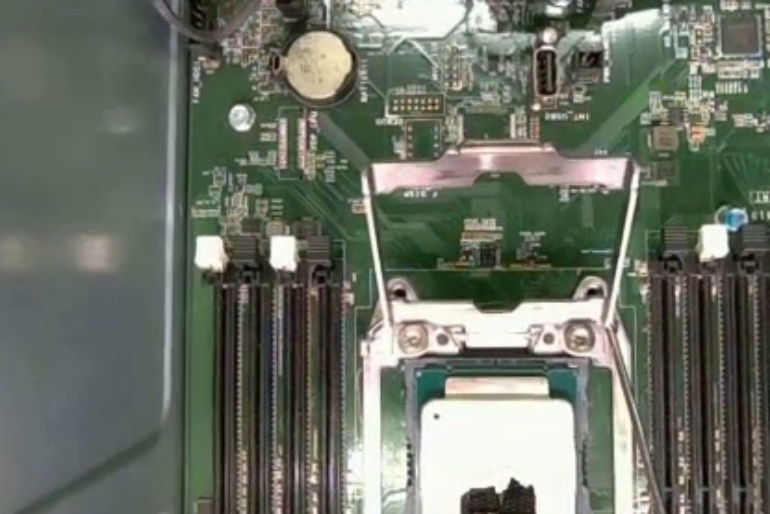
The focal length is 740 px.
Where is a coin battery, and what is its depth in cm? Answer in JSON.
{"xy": [316, 65], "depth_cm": 21.2}
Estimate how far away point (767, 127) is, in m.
0.211
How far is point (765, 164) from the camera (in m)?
0.210
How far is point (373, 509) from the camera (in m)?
0.208
